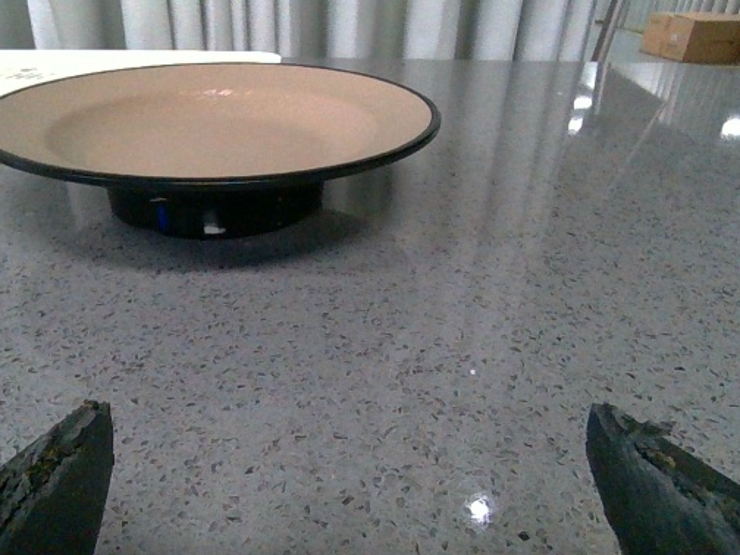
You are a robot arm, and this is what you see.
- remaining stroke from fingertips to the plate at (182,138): 263 mm
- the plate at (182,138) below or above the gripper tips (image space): above
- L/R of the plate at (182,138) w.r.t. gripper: left
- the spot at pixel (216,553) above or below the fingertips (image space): below
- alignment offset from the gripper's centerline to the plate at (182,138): 71 mm left; 25 mm down
